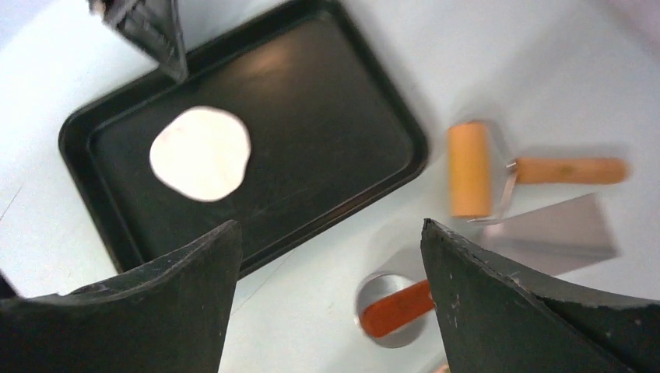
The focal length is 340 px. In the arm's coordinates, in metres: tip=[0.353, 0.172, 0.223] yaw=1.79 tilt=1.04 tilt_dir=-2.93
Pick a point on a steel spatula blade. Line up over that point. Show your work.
Steel spatula blade: pixel (553, 233)
Where the gripper would land: (330, 235)
Error right in the image ~ 0.241 m
Error up in the image ~ 0.002 m
Image right, in the arm's axes = (cos(yaw), sin(yaw)) = (cos(1.79), sin(1.79)) = (-0.217, 0.976)
Image up, in the arm's axes = (-sin(yaw), cos(yaw)) = (-0.976, -0.217)
Move = error right * image right + error up * image up = 0.241 * (-0.217, 0.976) + 0.002 * (-0.976, -0.217) = (-0.054, 0.235) m
New position = tip + move = (0.353, 0.172) + (-0.054, 0.235) = (0.299, 0.407) m
Distance to move = sqrt((-0.054)**2 + 0.235**2) = 0.241 m
Lined up already (within 0.02 m)? 0.241 >= 0.02, so no
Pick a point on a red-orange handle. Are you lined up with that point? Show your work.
Red-orange handle: pixel (397, 308)
Where the gripper would land: (330, 235)
Error right in the image ~ 0.052 m
Error up in the image ~ -0.058 m
Image right, in the arm's axes = (cos(yaw), sin(yaw)) = (cos(1.79), sin(1.79)) = (-0.217, 0.976)
Image up, in the arm's axes = (-sin(yaw), cos(yaw)) = (-0.976, -0.217)
Move = error right * image right + error up * image up = 0.052 * (-0.217, 0.976) + (-0.058) * (-0.976, -0.217) = (0.045, 0.063) m
New position = tip + move = (0.353, 0.172) + (0.045, 0.063) = (0.398, 0.235) m
Distance to move = sqrt(0.045**2 + 0.063**2) = 0.077 m
Lined up (within 0.02 m)? 0.077 >= 0.02, so no
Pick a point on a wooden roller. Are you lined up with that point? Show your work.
Wooden roller: pixel (470, 169)
Where the gripper would land: (330, 235)
Error right in the image ~ 0.139 m
Error up in the image ~ 0.064 m
Image right, in the arm's axes = (cos(yaw), sin(yaw)) = (cos(1.79), sin(1.79)) = (-0.217, 0.976)
Image up, in the arm's axes = (-sin(yaw), cos(yaw)) = (-0.976, -0.217)
Move = error right * image right + error up * image up = 0.139 * (-0.217, 0.976) + 0.064 * (-0.976, -0.217) = (-0.093, 0.122) m
New position = tip + move = (0.353, 0.172) + (-0.093, 0.122) = (0.260, 0.294) m
Distance to move = sqrt((-0.093)**2 + 0.122**2) = 0.153 m
Lined up (within 0.02 m)? 0.153 >= 0.02, so no
